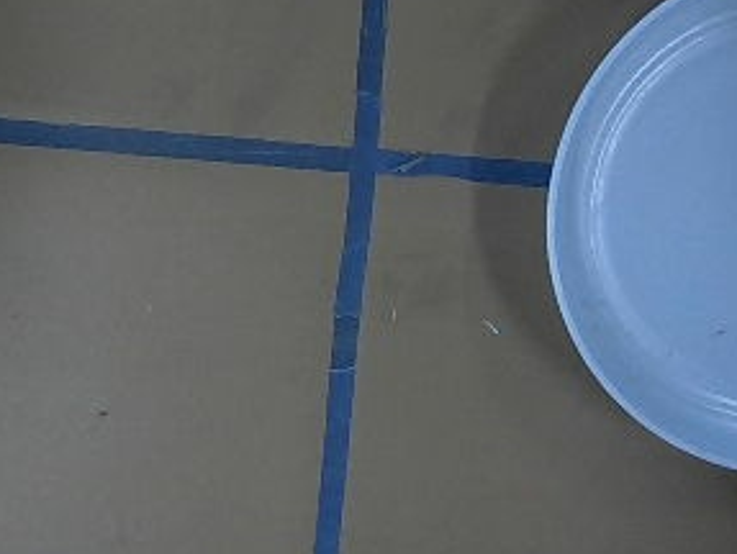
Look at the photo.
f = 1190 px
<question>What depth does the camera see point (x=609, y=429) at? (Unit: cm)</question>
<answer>49.5 centimetres</answer>
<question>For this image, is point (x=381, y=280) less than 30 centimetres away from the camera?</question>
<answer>No</answer>
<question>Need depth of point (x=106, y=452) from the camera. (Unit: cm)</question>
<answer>48.3 centimetres</answer>
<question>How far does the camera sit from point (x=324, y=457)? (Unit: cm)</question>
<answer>49.0 centimetres</answer>
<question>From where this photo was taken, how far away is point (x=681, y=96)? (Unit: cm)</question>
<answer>46.5 centimetres</answer>
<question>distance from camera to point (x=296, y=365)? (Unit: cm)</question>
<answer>48.2 centimetres</answer>
